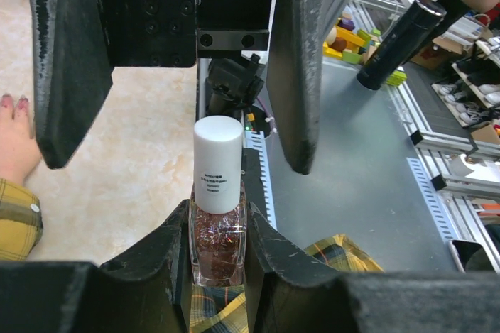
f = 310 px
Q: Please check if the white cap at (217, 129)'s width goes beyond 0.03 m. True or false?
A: false
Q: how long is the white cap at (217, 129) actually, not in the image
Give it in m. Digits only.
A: 0.034
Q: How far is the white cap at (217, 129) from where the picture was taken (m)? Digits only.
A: 0.094
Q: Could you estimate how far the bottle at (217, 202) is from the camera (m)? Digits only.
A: 0.105
